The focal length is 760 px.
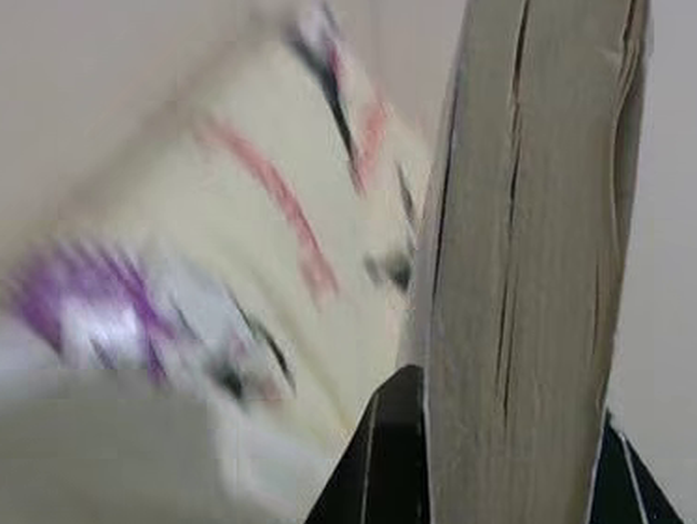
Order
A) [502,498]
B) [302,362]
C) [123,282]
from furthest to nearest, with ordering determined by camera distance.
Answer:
[302,362] → [123,282] → [502,498]

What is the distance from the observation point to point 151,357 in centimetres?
36.7

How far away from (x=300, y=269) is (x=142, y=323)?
20.4cm

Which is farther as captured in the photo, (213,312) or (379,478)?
(213,312)

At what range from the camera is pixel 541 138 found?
73mm

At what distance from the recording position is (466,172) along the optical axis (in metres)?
0.073

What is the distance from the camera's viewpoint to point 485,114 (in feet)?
0.245

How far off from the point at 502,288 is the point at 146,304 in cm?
35.0

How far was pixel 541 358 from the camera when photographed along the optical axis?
6.7cm

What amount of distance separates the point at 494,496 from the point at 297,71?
0.740 m

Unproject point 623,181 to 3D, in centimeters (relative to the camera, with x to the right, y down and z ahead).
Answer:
(2.7, -0.8, 7.3)

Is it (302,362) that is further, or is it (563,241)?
(302,362)

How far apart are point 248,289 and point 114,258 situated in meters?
0.098

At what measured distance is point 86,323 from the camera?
14.34 inches

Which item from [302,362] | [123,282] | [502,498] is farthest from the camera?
[302,362]

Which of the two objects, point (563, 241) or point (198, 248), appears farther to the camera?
point (198, 248)

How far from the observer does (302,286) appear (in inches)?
22.34

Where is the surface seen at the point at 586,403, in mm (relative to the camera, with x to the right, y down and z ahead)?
(21, 13, 66)

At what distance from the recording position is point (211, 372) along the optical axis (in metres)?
0.402

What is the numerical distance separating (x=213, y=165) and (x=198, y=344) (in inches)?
7.71

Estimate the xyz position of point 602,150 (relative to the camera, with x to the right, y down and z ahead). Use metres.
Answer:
(0.025, -0.011, 0.073)

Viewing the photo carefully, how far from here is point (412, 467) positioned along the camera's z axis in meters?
0.076

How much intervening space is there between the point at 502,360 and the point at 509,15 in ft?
0.117
